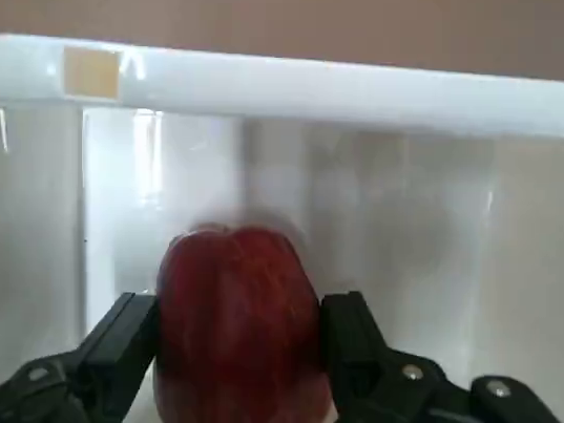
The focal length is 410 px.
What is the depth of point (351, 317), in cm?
12.0
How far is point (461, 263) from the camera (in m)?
0.206
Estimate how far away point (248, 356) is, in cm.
11.4
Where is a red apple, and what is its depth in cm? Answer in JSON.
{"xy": [238, 359], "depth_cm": 11.4}
